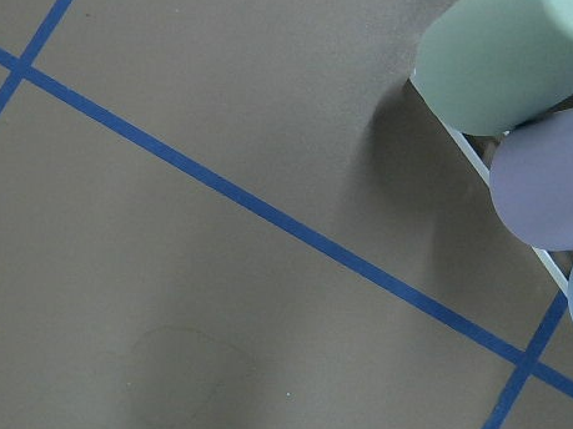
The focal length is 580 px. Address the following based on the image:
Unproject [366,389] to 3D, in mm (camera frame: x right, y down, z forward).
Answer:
(52, 115, 379)

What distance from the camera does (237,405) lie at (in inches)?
14.90

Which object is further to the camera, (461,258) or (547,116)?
(461,258)

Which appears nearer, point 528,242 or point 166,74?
point 528,242

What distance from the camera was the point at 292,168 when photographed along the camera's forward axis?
0.39 m

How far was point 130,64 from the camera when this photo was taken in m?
0.40

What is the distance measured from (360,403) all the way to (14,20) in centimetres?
35.6

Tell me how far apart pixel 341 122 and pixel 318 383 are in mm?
175

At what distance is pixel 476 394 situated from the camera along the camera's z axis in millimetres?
379

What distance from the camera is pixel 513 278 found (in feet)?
1.26

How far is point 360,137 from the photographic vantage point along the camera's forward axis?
393 mm

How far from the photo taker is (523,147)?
0.31m

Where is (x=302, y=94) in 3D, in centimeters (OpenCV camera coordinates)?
(1.1, -8.3, 39.6)

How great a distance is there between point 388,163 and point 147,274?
0.587ft

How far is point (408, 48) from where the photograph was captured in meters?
0.40

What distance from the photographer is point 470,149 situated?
1.248 feet

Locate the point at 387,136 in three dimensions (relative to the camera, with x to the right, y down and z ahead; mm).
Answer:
(68, -53, 393)

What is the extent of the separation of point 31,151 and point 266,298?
0.19 metres

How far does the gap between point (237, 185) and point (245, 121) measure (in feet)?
0.14

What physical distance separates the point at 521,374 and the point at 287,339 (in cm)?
15.3

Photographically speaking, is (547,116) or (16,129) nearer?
(547,116)
